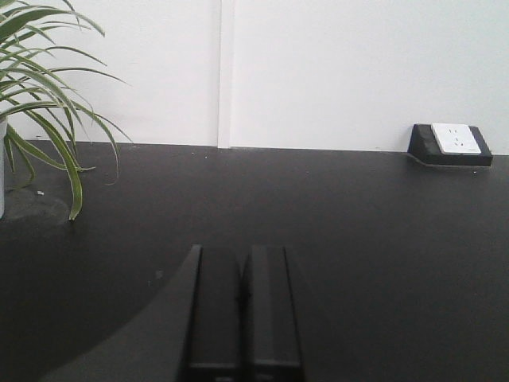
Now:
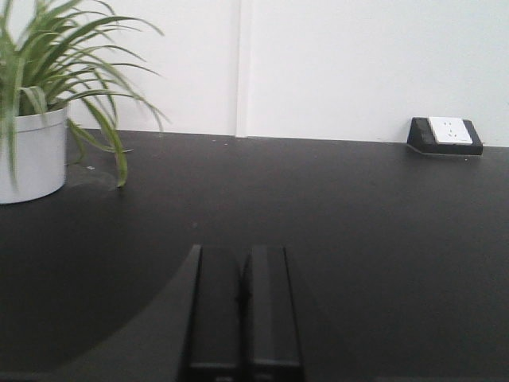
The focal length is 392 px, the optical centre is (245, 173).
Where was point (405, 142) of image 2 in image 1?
[405, 151]
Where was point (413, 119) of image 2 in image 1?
[415, 126]
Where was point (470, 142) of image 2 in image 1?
[478, 151]
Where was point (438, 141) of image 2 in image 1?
[443, 150]
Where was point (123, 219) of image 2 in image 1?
[68, 268]
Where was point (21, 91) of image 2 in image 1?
out of view
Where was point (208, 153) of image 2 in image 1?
[185, 169]
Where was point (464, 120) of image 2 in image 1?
[471, 127]
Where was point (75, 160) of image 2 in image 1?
[24, 182]
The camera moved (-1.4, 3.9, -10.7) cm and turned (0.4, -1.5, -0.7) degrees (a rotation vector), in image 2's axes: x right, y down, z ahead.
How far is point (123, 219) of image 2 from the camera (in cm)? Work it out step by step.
In image 1: (68, 268)
Lens distortion: small
Without the rotation = (68, 268) rotated by (-0.4, 1.5, 0.7) degrees = (79, 268)
Parallax in y = 268 - 219 = 49 px
Pixels from centre = 268 - 173 = 95 px
Depth = (focal length · move down - pixels from centre · move ahead) / parallax = (392 · 3.9 - 95 · (-10.7)) / 49 = (1528.8 - (-1016.5)) / 49 = 2545.3 / 49 = 51.9 cm
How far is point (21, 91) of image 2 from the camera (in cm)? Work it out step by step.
In image 1: out of view, so can't triangulate
Depth ≈ 51.6 cm
